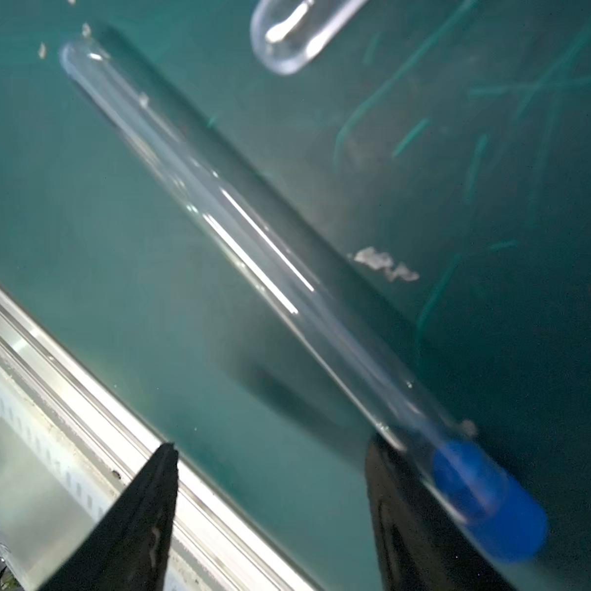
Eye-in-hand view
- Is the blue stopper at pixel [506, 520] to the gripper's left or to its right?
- In the photo, the blue stopper at pixel [506, 520] is found to the right of the gripper.
